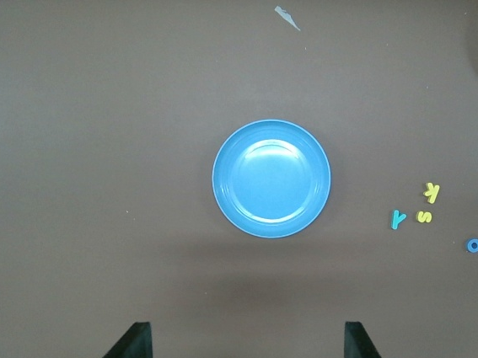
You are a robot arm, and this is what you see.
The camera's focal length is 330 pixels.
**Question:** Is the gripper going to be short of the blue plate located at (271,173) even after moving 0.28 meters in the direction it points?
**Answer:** yes

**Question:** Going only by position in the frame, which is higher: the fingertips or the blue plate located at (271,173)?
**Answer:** the blue plate located at (271,173)

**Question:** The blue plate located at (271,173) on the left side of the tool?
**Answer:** no

